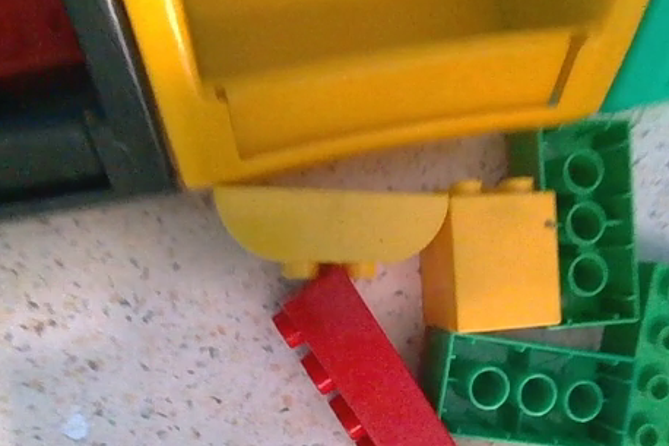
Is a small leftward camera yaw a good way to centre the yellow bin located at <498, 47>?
no
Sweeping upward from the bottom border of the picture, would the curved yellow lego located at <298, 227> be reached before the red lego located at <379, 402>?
no
